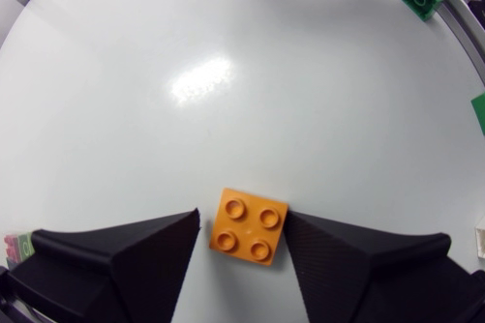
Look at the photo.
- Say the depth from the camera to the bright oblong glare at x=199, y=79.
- Roughly 0.13 m
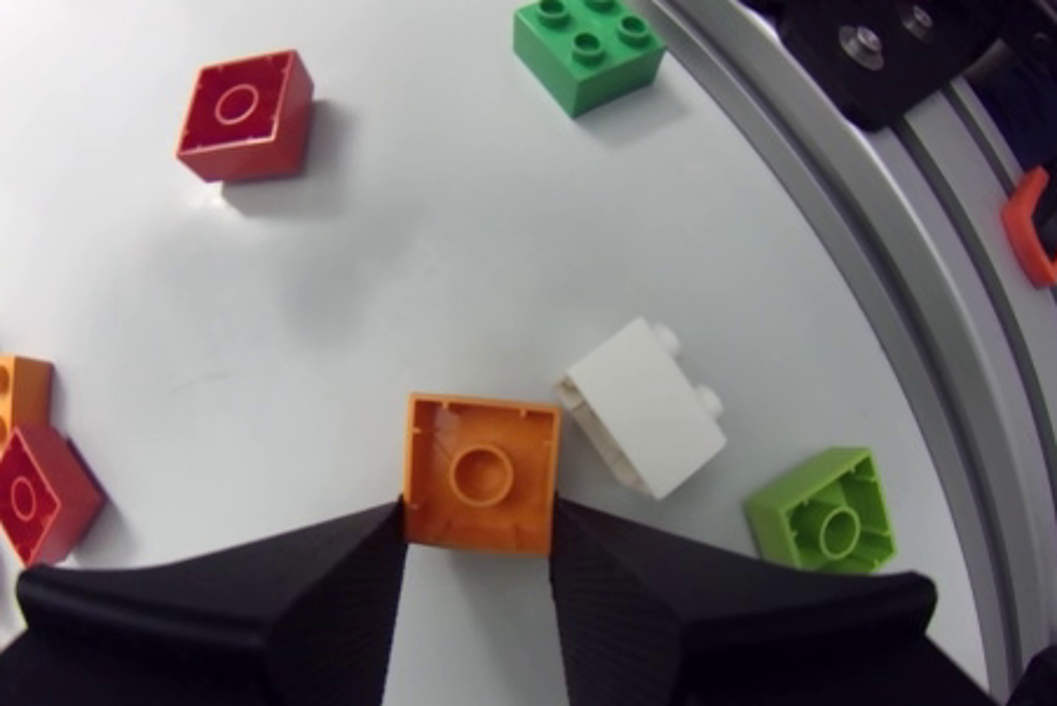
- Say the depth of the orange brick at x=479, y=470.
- Roughly 0.11 m
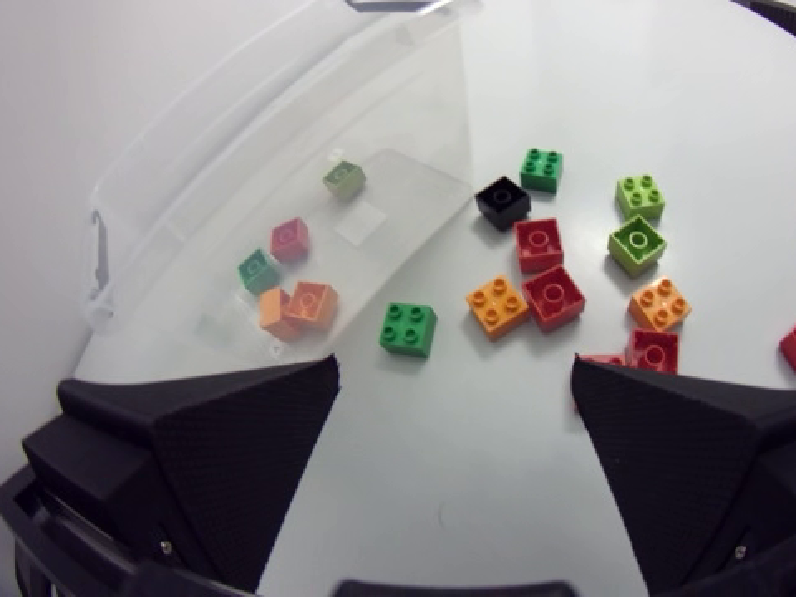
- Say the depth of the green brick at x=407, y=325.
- Roughly 0.25 m
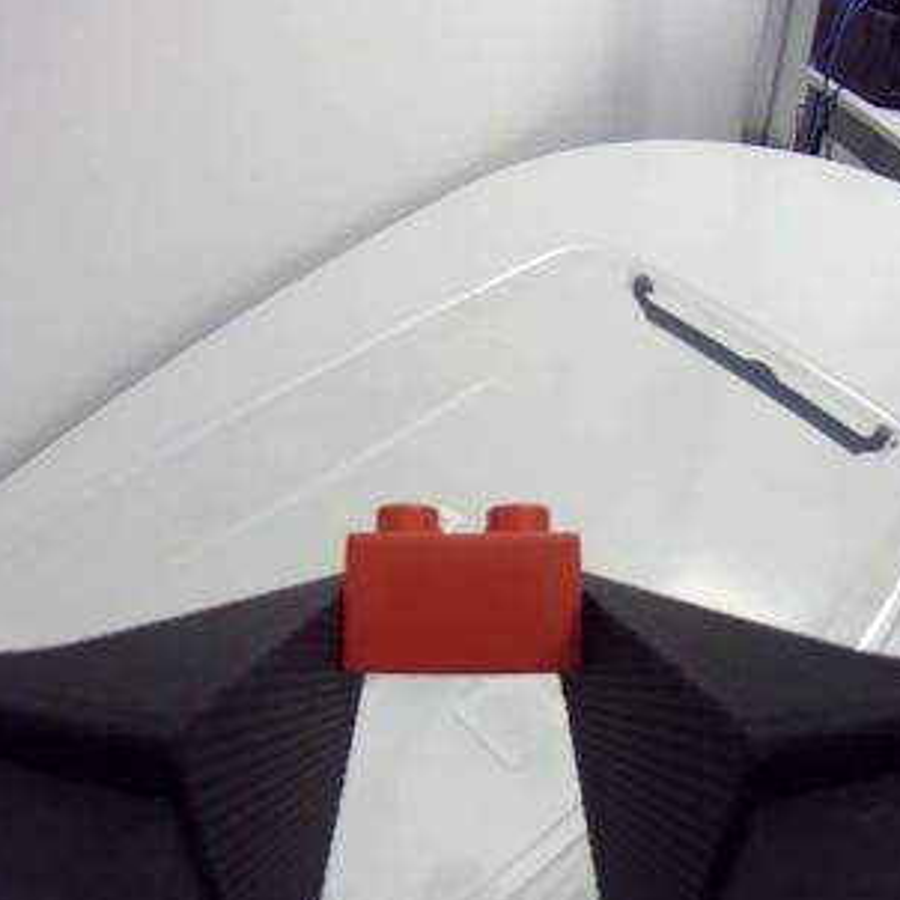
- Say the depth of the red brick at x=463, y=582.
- Roughly 0.09 m
